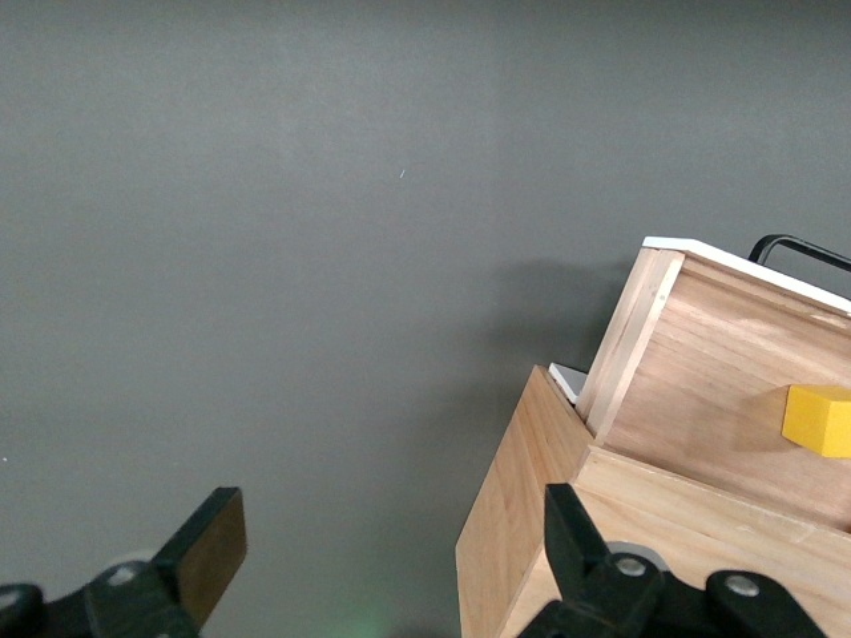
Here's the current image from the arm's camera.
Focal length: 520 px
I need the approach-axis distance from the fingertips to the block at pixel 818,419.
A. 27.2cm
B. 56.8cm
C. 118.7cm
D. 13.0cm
A. 27.2cm
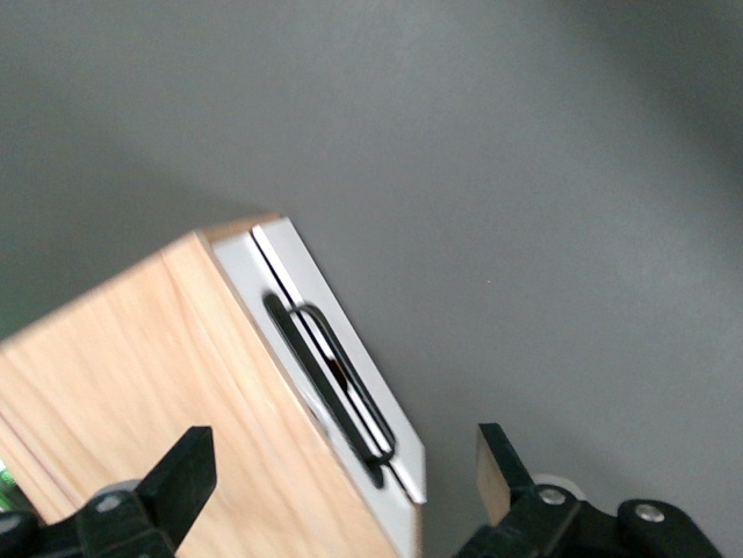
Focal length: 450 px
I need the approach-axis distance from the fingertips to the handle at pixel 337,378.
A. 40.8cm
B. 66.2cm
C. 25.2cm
C. 25.2cm
